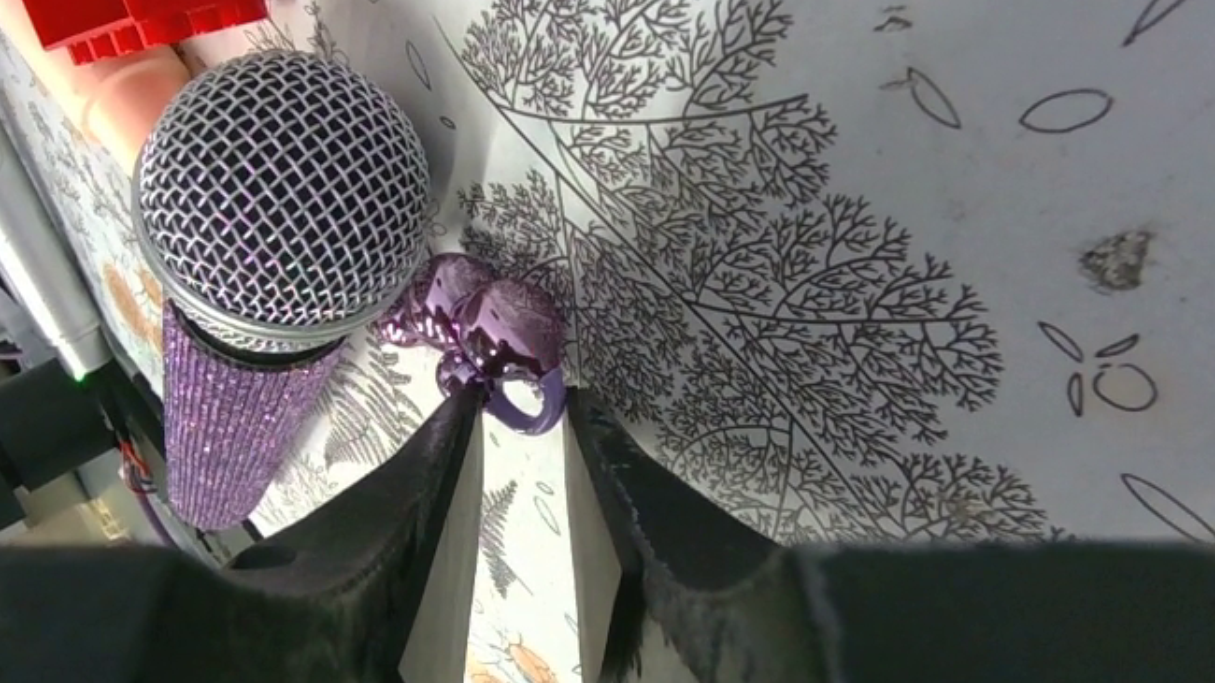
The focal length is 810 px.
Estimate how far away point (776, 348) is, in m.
0.11
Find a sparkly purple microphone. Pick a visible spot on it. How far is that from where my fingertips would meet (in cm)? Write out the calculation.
Where the fingertips would meet: pixel (522, 403), depth ≈ 14.9 cm
Sparkly purple microphone: pixel (279, 173), depth ≈ 12.5 cm
Forward = object depth − fingertip depth = 12.5 − 14.9 = -2.4 cm
Right of the fingertips ≈ -3.8 cm
Down from the fingertips ≈ -3.8 cm
Distance = √(forward² + right² + down²) = √((-2.4)² + (-3.8)² + (-3.8)²) = 5.9 cm
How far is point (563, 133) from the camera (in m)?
0.12
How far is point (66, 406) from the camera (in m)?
0.45
